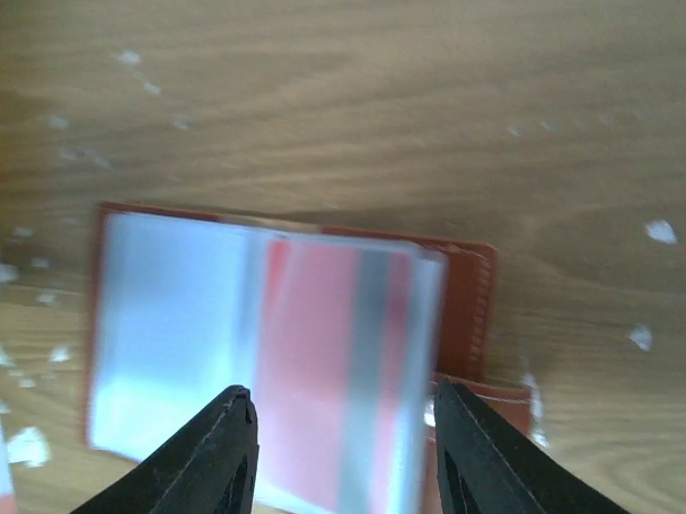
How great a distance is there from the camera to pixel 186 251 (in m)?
0.16

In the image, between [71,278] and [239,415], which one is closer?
[239,415]

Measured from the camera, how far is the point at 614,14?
0.430 feet

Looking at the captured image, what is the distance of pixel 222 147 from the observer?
0.560 ft

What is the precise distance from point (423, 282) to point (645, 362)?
7.0 centimetres

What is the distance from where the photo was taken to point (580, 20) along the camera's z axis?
134 mm

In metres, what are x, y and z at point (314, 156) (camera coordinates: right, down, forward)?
(-0.010, -0.036, 0.159)

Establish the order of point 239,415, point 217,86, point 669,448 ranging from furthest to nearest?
point 217,86 > point 669,448 > point 239,415

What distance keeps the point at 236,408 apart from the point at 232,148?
11.2cm

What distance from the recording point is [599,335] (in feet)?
0.43

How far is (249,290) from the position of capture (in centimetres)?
15.5

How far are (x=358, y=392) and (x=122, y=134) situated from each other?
14.4 centimetres

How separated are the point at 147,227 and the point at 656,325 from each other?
17.4 centimetres

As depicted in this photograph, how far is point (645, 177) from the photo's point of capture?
12.8 centimetres

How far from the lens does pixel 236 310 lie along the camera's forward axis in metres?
0.16

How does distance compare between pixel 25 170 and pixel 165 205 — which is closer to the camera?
pixel 165 205

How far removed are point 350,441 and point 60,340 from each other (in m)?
0.14

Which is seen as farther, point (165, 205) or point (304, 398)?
point (165, 205)

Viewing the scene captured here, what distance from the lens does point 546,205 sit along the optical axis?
136 millimetres

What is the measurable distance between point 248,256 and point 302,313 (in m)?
0.03

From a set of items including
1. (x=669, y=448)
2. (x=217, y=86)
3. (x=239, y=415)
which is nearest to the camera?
(x=239, y=415)

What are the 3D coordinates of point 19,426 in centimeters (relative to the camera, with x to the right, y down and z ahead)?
(-14.9, 7.8, 20.1)

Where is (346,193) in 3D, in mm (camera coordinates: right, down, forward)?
(1, -22, 155)
